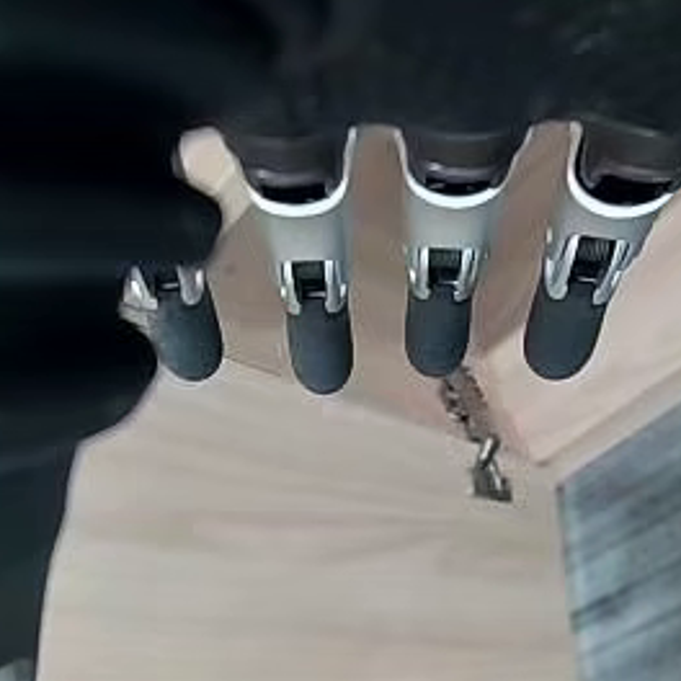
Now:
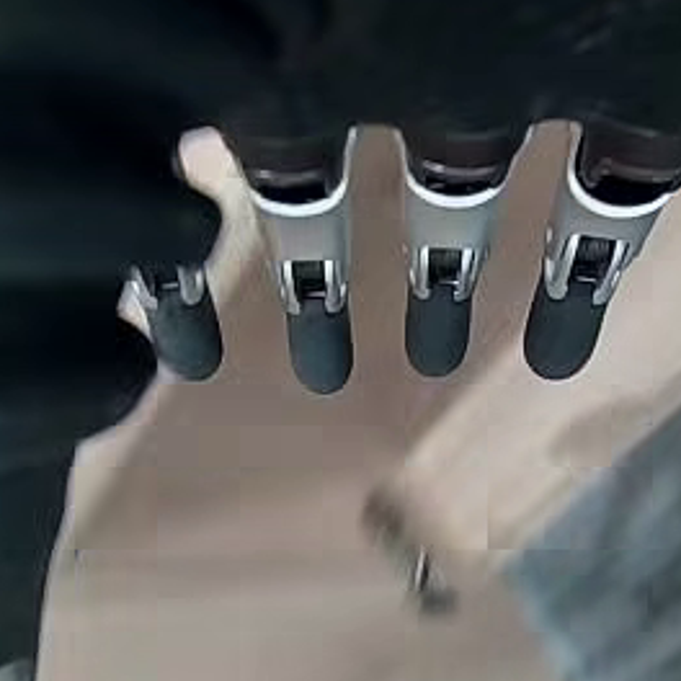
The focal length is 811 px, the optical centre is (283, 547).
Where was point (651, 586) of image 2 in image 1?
out of view
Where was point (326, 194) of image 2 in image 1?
on the gripper
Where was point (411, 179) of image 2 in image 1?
on the gripper
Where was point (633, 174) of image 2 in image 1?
on the gripper
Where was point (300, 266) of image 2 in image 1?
on the gripper
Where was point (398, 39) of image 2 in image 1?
on the gripper
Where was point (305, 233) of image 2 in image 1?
on the gripper
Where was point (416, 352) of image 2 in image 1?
on the gripper
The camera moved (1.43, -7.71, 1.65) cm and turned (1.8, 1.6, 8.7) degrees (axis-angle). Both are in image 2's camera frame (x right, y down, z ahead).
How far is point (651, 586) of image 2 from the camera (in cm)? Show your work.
Match in image 1: out of view, so can't triangulate
Depth by eye ≈ 62.7 cm
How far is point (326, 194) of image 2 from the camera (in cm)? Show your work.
Match in image 1: it moves with the camera, so can't triangulate
Depth by eye ≈ 11.9 cm
